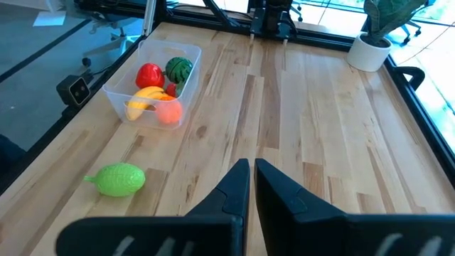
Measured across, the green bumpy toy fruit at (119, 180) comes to 4.6 centimetres.
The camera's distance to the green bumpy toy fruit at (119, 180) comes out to 32.4 centimetres.
